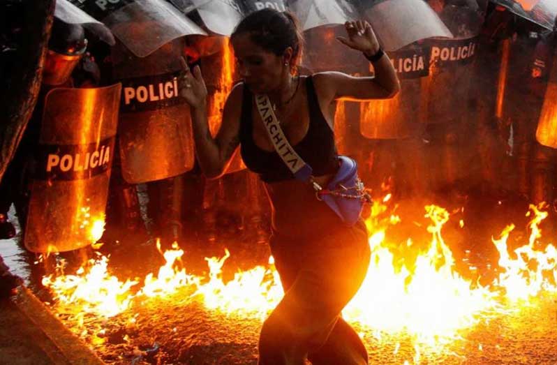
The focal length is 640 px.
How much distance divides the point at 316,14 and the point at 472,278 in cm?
316

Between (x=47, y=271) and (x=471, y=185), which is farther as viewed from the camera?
(x=471, y=185)

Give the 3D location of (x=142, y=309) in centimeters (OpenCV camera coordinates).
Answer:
(-112, 104, 524)

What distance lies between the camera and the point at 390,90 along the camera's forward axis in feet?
10.5

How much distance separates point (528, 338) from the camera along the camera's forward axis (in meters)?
4.62

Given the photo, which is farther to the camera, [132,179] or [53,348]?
[132,179]

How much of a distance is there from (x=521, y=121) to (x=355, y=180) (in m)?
5.50

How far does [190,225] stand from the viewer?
24.4 ft

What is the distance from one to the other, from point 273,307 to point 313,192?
86.2 inches

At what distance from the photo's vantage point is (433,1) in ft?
25.6

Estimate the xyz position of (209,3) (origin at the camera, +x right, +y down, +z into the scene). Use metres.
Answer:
(-0.66, -1.71, 6.12)

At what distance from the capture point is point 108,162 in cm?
518

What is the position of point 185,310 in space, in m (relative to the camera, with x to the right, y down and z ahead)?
(-0.76, 1.04, 5.23)

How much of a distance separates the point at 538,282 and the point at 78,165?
157 inches

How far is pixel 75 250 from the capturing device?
6.48 m

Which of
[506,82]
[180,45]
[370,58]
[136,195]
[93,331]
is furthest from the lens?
[506,82]

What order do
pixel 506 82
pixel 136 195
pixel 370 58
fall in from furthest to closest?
pixel 506 82 > pixel 136 195 > pixel 370 58

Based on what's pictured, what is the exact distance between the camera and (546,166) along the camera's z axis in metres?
7.99

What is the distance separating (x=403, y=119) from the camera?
7.55 meters

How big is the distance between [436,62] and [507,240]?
2243 mm

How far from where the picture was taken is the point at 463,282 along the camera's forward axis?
561cm

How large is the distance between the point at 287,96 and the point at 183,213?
14.8 ft
